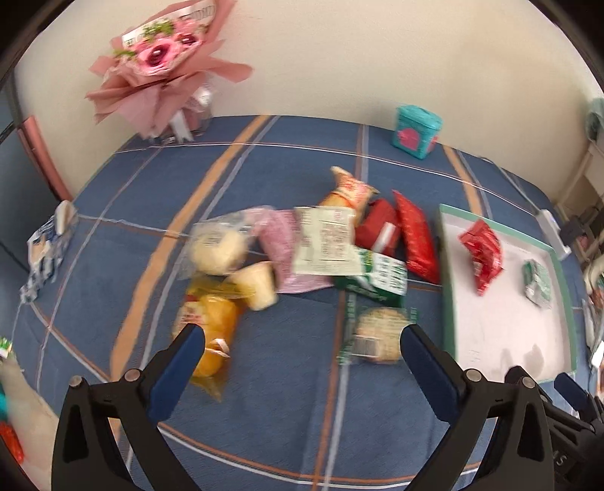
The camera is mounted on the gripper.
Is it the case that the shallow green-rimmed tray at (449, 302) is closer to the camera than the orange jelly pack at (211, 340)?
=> no
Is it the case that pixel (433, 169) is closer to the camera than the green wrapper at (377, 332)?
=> no
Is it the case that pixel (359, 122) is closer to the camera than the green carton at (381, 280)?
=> no
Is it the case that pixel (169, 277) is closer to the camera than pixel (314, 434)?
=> no
